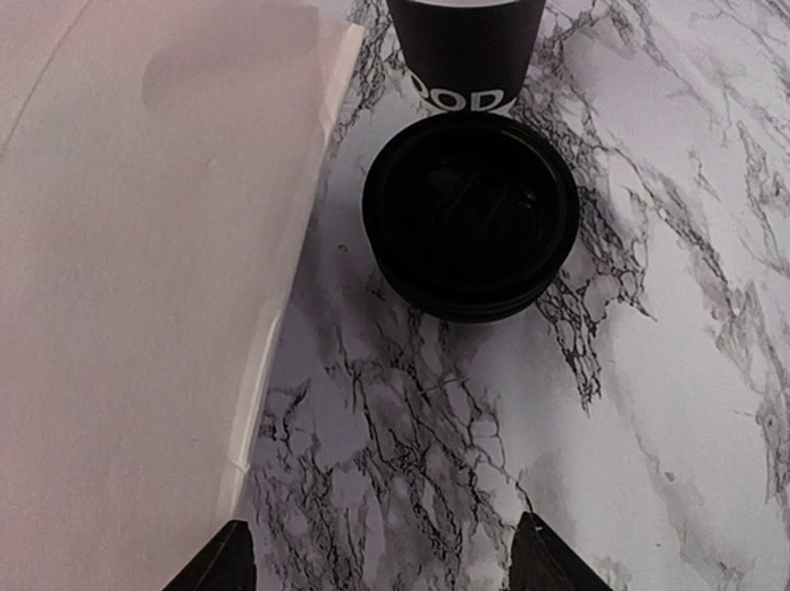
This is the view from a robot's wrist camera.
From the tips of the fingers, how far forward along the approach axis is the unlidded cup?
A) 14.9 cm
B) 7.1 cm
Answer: A) 14.9 cm
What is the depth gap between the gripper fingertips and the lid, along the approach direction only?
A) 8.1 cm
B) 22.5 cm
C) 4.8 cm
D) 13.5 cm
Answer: D) 13.5 cm
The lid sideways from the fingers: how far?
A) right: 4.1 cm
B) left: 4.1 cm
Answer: A) right: 4.1 cm
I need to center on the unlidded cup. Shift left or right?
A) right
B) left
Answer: A) right
